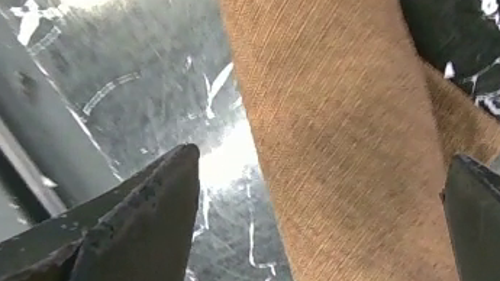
How far in front of the tool tip does the cloth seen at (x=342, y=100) sit along the tool axis, ignoring sideways offset, in m? Format: JSON

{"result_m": 0.020}

In the left-right direction, how far is the cloth from the fingers, in m? Format: JSON Count right as positive.

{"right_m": 0.008}

